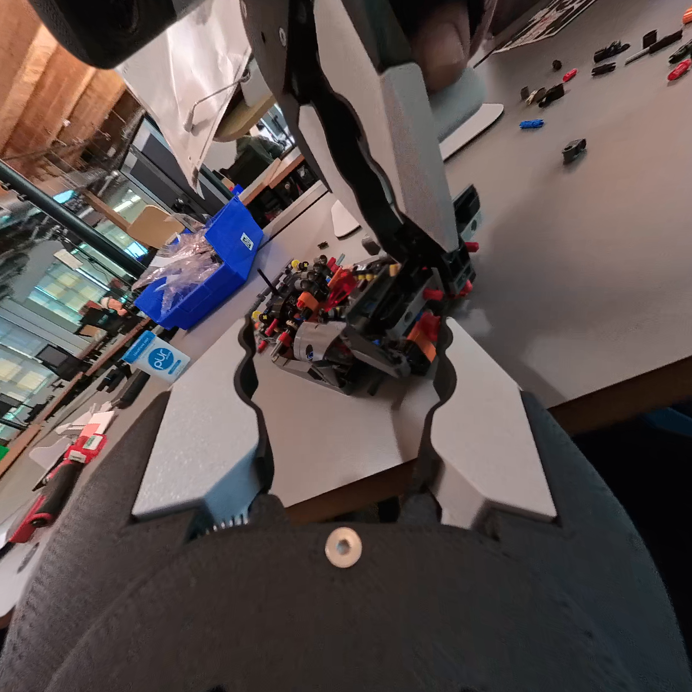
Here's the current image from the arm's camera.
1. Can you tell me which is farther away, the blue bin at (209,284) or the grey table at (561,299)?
The blue bin.
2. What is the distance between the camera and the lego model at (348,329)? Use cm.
12.4 cm, roughly.
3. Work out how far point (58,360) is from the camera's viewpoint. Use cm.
I'd estimate 435.0 cm.
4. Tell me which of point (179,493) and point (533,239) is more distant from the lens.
Point (533,239) is deeper.
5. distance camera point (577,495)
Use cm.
The camera is 6.1 cm from point (577,495).
